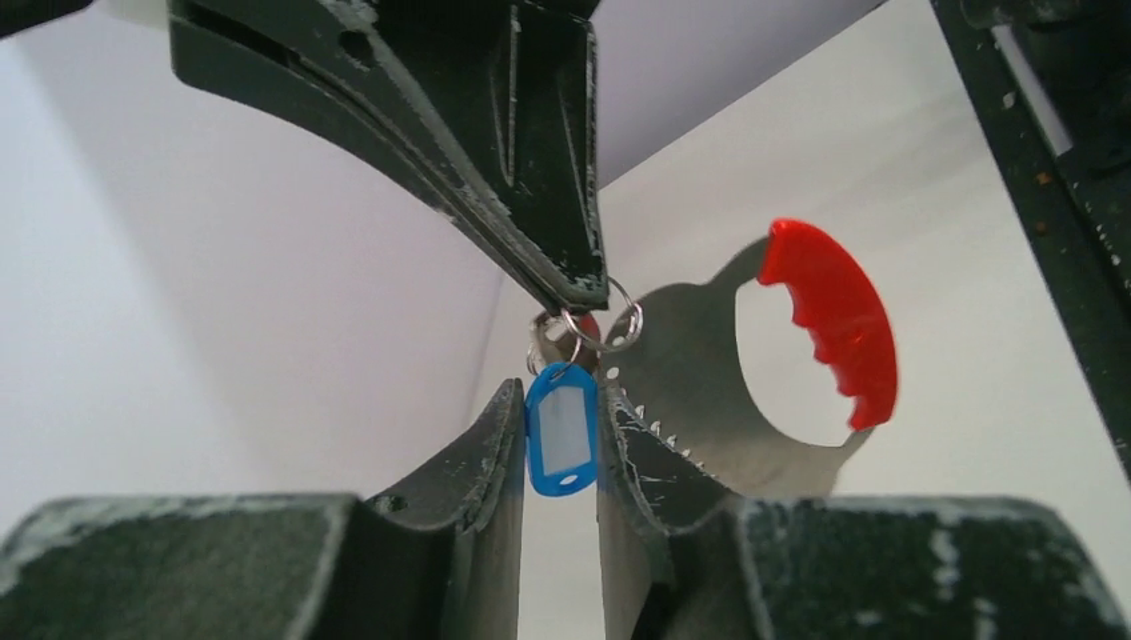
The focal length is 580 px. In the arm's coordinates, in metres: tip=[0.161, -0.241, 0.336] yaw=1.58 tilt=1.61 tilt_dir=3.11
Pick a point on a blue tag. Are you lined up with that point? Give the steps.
Blue tag: at (563, 387)
Going straight down, the gripper lands at: (999, 628)
Error right in the picture: about 0.009 m (measured parallel to the ground, though from here the point appears left of the landing spot)
Error up in the picture: about -0.008 m (measured parallel to the ground, though from here the point appears above the landing spot)
Picture right, in the arm's axes = (cos(yaw), sin(yaw)) = (cos(1.58), sin(1.58)) = (-0.009, 1.000)
Picture up, in the arm's axes = (-sin(yaw), cos(yaw)) = (-1.000, -0.009)
Move = error right * picture right + error up * picture up = 0.009 * (-0.009, 1.000) + (-0.008) * (-1.000, -0.009) = (0.008, 0.009) m
Target = tip + move = (0.161, -0.241) + (0.008, 0.009) = (0.169, -0.232) m
Distance to move = sqrt(0.008^2 + 0.009^2) = 0.012 m
Lined up (within 0.02 m)? 0.012 < 0.02, so yes
